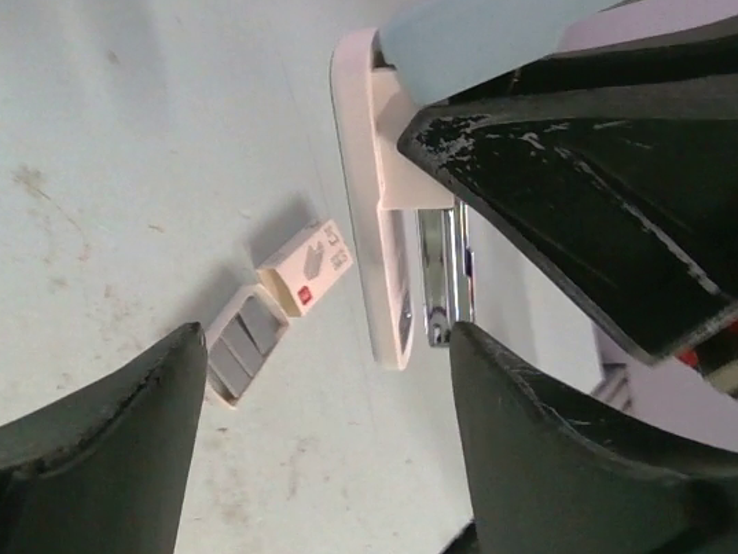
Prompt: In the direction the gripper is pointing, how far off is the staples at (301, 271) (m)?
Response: 0.112

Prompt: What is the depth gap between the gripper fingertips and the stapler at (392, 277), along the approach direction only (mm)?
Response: 18

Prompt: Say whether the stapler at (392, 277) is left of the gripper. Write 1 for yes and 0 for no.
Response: 0

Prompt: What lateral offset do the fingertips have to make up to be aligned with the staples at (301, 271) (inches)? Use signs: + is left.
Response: 0.6

